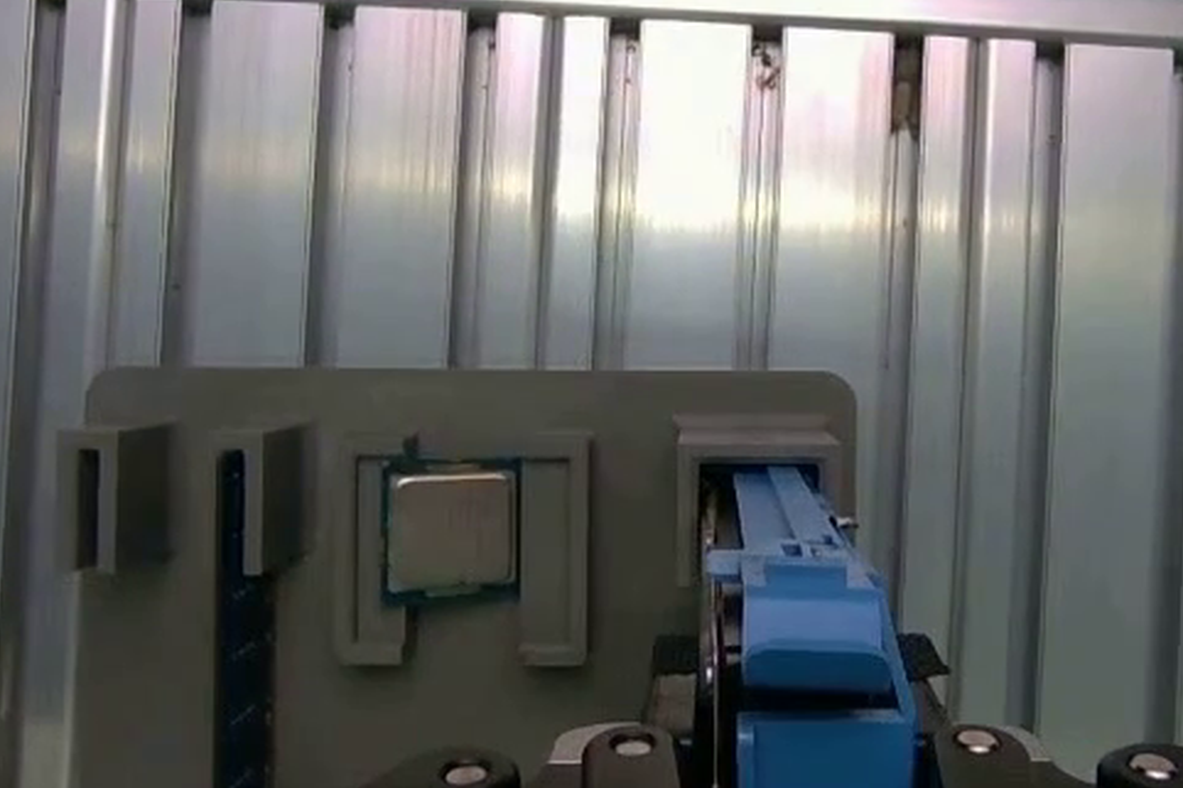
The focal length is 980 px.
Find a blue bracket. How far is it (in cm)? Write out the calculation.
Pixel: (825, 722)
Edges: (742, 683), (900, 666)
Apparent size = sqrt((900 - 742)^2 + (683 - 666)^2) = 159 px
Real size: about 2.0 cm
Distance = focal length * real size / apparent size = 980 * 2.0 / 159 = 12.3 cm
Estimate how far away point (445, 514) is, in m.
0.251
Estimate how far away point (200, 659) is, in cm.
25.9
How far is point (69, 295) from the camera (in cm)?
26.9
